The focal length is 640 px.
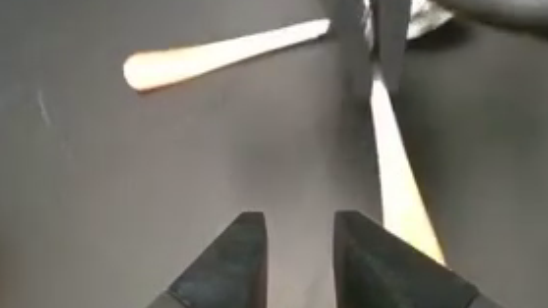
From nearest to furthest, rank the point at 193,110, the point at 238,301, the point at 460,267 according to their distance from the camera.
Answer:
the point at 238,301 < the point at 460,267 < the point at 193,110

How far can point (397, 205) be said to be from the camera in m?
0.25

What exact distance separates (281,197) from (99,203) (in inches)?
3.24

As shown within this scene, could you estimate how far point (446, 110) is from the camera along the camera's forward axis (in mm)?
266

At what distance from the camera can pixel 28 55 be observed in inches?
12.86

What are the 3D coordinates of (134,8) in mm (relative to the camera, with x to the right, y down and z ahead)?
(-73, -76, 325)

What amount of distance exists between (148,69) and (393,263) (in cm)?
23.9

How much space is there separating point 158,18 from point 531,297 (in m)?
0.21

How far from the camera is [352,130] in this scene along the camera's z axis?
27.1cm

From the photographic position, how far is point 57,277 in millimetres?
269

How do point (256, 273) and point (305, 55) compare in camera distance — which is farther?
point (305, 55)

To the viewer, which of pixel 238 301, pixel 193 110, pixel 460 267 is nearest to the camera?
pixel 238 301

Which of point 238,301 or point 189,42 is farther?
point 189,42

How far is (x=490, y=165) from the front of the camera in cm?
25.3

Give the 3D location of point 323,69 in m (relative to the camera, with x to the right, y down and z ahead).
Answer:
(0.022, -0.038, 0.286)

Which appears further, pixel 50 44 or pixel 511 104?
pixel 50 44

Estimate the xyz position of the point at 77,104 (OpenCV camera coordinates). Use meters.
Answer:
(-0.097, -0.024, 0.306)

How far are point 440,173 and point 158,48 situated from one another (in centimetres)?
14.8

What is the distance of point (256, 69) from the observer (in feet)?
0.96

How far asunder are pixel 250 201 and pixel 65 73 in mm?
124

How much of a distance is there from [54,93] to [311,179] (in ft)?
0.46

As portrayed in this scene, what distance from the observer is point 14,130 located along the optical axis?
0.31 metres

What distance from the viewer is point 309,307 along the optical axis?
24.3 cm
